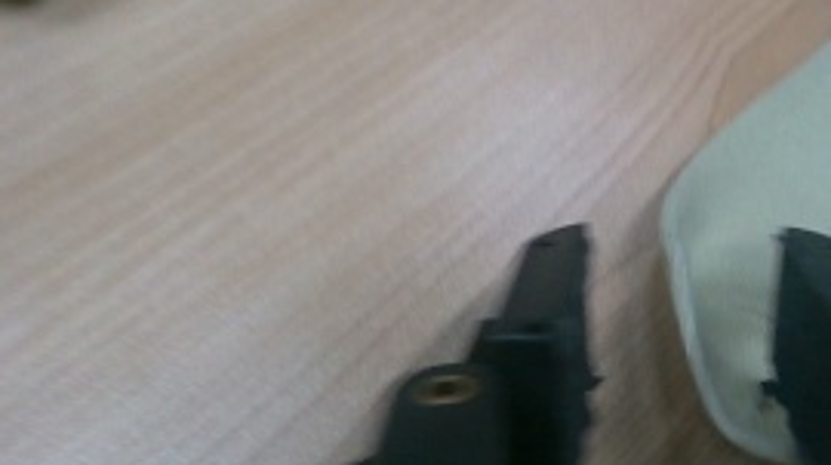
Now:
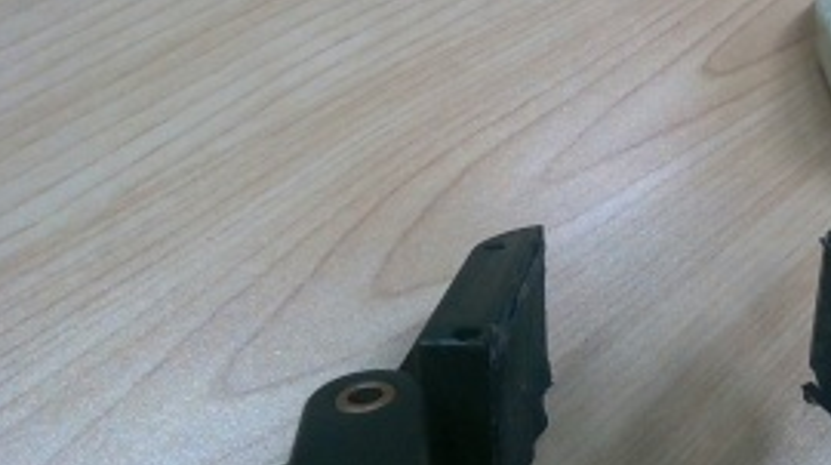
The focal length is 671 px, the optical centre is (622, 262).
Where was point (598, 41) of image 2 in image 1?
[366, 285]
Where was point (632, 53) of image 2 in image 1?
[413, 299]
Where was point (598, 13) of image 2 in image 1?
[370, 235]
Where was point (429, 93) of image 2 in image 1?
[105, 415]
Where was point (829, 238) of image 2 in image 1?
on the gripper
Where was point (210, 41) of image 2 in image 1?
out of view
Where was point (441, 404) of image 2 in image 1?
on the gripper
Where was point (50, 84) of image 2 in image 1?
out of view
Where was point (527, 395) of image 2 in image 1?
on the gripper
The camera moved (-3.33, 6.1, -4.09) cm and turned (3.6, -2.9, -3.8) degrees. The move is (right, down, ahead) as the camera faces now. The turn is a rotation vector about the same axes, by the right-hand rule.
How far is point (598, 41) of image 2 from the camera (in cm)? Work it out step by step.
Match in image 1: (366, 285)
Lens distortion: small
Without the rotation = (366, 285) rotated by (-3.6, 2.9, 3.8) degrees = (401, 311)
Disparity in y = 311 - 41 = 270 px
Pixels from centre = 311 - 262 = 49 px
Depth = (focal length * move down - pixels from centre * move ahead) / disparity = (671 * 6.1 - 49 * (-4.09)) / 270 = (4093.1 - (-200.41)) / 270 = 4293.51 / 270 = 15.9 cm
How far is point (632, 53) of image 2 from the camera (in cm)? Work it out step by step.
Match in image 1: (413, 299)
Lens distortion: small
Without the rotation = (413, 299) rotated by (-3.6, 2.9, 3.8) degrees = (445, 328)
Disparity in y = 328 - 53 = 275 px
Pixels from centre = 328 - 262 = 66 px
Depth = (focal length * move down - pixels from centre * move ahead) / disparity = (671 * 6.1 - 66 * (-4.09)) / 275 = (4093.1 - (-269.94)) / 275 = 4363.04 / 275 = 15.9 cm
